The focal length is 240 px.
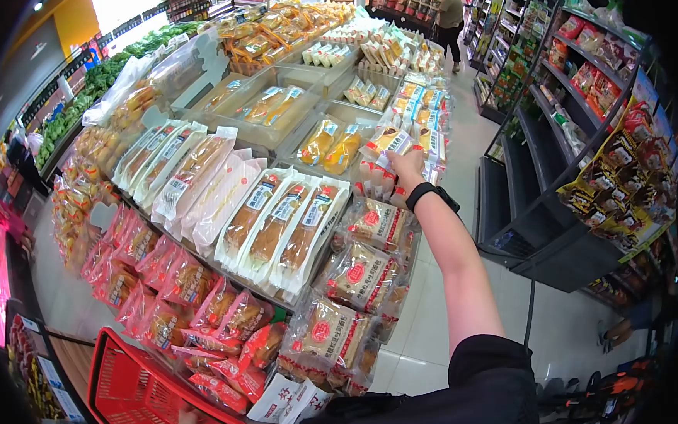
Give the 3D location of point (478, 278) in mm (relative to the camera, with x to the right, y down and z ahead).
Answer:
(183, 88, 265)

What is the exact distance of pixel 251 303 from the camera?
17.92 inches

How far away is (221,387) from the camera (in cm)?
33.5

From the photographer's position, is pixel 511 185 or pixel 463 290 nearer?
pixel 463 290

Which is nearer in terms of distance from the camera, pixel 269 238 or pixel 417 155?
pixel 269 238

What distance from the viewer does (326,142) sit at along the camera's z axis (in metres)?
0.66

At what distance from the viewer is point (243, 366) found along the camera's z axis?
1.219 feet

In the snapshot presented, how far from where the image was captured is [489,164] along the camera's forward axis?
5.402 feet

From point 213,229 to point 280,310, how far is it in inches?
9.54

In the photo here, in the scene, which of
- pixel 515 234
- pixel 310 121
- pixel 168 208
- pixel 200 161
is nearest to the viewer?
pixel 168 208

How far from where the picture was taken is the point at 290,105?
587 millimetres

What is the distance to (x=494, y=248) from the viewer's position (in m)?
1.28

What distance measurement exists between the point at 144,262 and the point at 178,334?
195 mm

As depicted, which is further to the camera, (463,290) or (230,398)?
(230,398)

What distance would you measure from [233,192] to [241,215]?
53mm

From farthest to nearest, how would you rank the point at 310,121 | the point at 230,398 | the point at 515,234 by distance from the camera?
the point at 515,234 > the point at 310,121 > the point at 230,398

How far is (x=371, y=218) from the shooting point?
0.50 meters

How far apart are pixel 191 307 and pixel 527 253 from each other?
1663mm

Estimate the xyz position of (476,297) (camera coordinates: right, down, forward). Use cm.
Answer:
(17.0, 10.5, 24.6)

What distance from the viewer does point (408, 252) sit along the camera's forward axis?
0.54 meters

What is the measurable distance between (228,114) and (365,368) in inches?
28.57

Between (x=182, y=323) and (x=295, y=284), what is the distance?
307 mm

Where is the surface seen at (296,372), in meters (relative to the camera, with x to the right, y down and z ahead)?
(-0.081, 0.314, 0.385)
